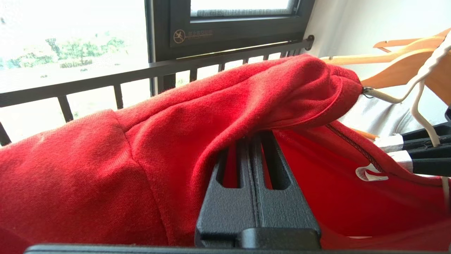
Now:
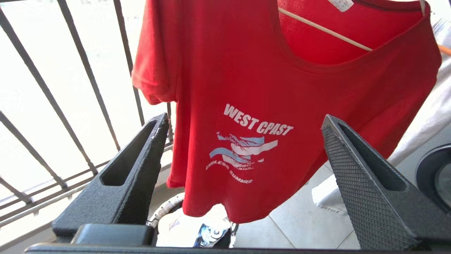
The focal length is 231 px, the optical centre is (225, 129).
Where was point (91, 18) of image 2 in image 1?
[26, 127]
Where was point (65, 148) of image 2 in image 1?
out of view
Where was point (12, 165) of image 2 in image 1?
out of view
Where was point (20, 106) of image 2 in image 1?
out of view
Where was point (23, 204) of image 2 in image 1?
out of view
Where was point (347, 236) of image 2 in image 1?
out of view
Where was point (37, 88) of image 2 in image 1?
out of view
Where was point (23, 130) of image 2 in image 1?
out of view
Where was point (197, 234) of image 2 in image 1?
out of view
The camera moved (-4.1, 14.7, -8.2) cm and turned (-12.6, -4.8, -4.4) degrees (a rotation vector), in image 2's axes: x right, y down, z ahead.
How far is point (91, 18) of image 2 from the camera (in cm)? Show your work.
Match in image 1: (26, 127)
Lens distortion: small
With the camera's turn undone = (26, 127) rotated by (12.6, 4.8, 4.4) degrees = (54, 63)
Shift in y = 63 - 18 = 45 px
Pixels from centre = 63 - 129 = -66 px
Depth = (focal length * move down - pixels from centre * move ahead) / shift = (231 * 14.7 - (-66) * (-8.2)) / 45 = (3395.7 - 541.2) / 45 = 2854.5 / 45 = 63.4 cm
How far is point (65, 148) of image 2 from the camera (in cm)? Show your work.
Match in image 1: out of view, so can't triangulate
Depth by eye: about 87.8 cm
